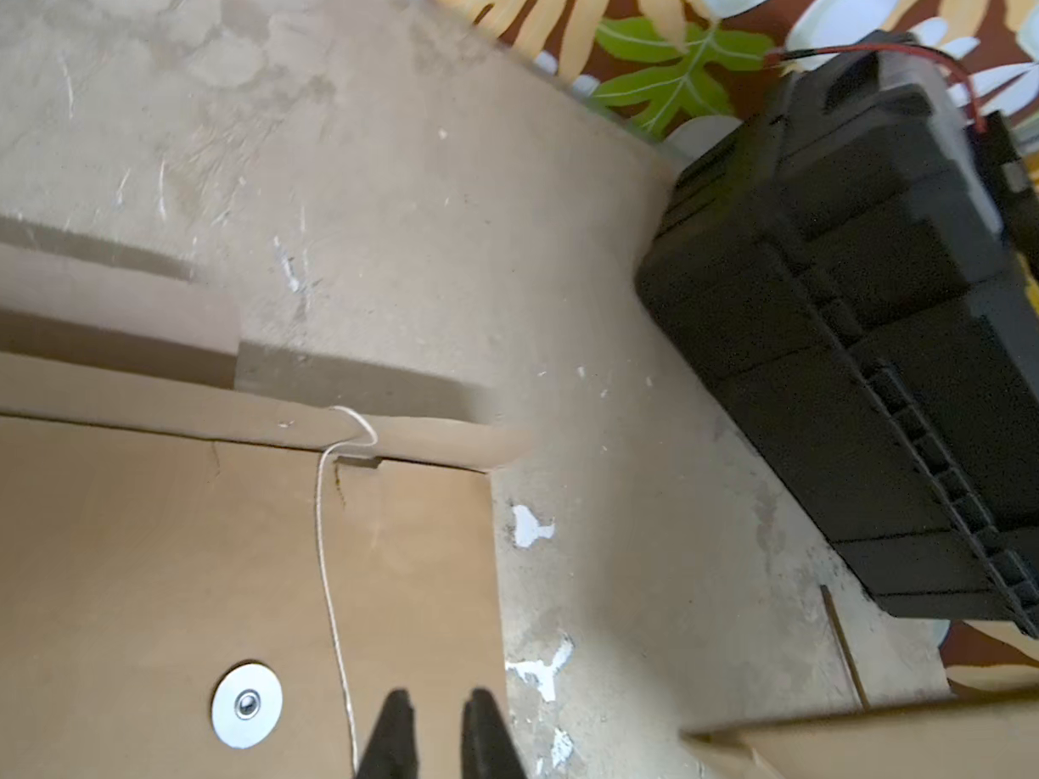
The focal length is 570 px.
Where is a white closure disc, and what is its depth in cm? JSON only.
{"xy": [249, 691], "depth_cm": 19.8}
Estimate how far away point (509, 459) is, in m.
0.303
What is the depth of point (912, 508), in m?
0.424
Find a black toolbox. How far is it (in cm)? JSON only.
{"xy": [833, 280], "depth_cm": 34.7}
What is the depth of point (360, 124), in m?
0.317
